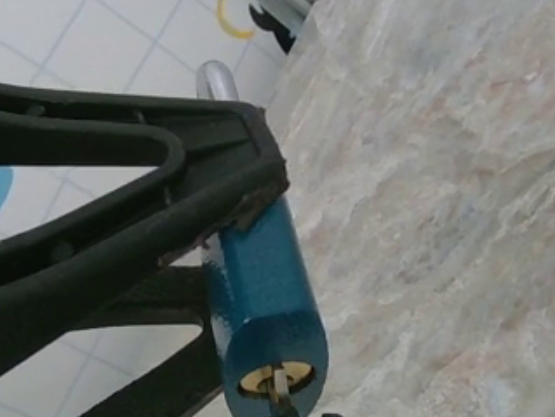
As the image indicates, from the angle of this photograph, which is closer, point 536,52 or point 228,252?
point 228,252

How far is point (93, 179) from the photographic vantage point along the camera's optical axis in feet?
2.195

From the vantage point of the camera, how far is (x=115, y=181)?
682mm

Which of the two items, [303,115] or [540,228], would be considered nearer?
[540,228]

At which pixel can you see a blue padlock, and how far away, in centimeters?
(267, 292), 8.6 centimeters

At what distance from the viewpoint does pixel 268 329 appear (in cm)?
8.5

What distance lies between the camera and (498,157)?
1.252 feet

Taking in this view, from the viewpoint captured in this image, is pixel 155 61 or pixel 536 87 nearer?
pixel 536 87

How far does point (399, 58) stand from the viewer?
535 mm

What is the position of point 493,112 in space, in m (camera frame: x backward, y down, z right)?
(-0.407, -0.058, 0.130)

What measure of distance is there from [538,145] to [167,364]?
0.973 feet

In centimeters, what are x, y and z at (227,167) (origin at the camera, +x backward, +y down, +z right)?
(-9.1, -0.5, -0.7)

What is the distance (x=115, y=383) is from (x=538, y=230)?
464 millimetres

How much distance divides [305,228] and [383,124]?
96mm

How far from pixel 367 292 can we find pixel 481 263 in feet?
0.272

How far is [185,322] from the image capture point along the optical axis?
0.425ft

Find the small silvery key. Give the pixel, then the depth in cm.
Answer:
[279,393], 9.1 cm

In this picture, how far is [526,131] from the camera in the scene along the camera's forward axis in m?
0.375

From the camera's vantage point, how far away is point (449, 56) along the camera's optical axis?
47.8 centimetres
